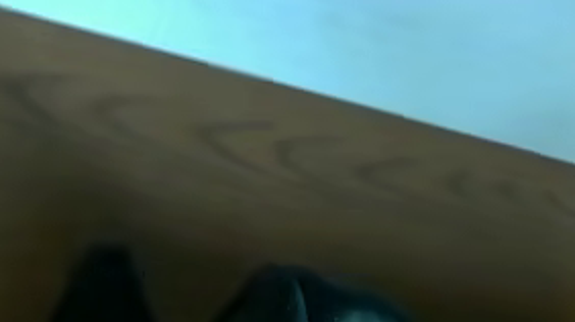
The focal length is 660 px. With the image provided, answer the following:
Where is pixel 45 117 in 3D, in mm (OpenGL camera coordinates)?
(-227, 42, -617)

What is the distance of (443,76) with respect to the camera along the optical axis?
0.796 meters

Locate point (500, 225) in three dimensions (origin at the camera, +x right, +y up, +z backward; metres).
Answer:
(0.264, -0.079, -0.832)

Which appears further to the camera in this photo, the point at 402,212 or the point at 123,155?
the point at 402,212

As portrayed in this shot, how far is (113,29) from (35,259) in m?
0.268

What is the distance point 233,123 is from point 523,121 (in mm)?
409

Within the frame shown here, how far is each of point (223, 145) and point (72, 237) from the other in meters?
0.191

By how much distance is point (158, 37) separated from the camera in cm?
70.9

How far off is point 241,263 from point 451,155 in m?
0.357

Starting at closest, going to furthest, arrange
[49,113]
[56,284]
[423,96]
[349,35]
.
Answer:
[56,284] < [49,113] < [349,35] < [423,96]

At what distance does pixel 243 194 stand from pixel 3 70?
0.859ft

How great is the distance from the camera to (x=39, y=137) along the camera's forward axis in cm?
60.3

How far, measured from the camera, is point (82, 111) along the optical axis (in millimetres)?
639

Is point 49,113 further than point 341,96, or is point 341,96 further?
point 341,96

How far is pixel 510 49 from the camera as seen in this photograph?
76.6 cm

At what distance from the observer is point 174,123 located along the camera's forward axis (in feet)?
2.236

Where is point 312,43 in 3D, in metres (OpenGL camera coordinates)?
(0.028, 0.131, -0.735)

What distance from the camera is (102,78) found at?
670 millimetres

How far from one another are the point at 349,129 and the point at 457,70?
14.7cm

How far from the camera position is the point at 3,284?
0.523 meters

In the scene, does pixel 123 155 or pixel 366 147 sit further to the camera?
pixel 366 147

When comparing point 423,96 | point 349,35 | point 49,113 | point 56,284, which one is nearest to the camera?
point 56,284

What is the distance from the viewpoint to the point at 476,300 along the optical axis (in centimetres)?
74.7
